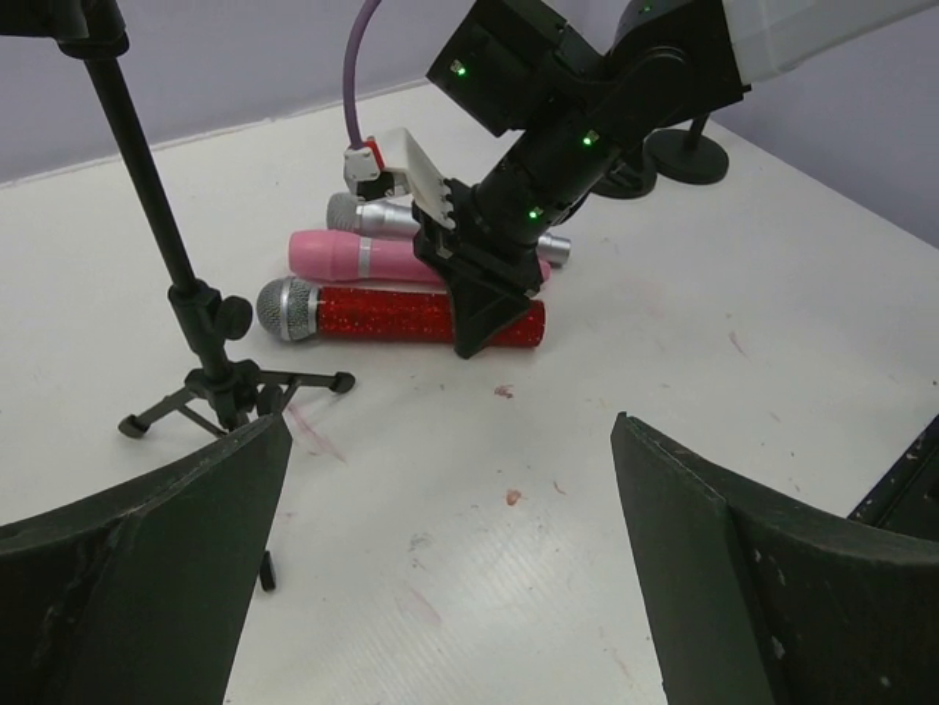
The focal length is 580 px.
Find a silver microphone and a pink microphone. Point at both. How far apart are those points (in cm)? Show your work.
Silver microphone: pixel (379, 219), depth ~ 53.4 cm
Pink microphone: pixel (324, 256), depth ~ 49.9 cm
Offset across the image ~ 5.8 cm
Depth offset = 53.4 - 49.9 = 3.5 cm
Distance = sqrt(offset across the image**2 + depth offset**2) = sqrt(5.8**2 + 3.5**2) = 6.8 cm
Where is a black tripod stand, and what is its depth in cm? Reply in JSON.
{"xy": [85, 28], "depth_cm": 17.4}
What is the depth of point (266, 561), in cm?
35.5
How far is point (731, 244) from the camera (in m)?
0.629
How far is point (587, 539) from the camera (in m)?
0.393
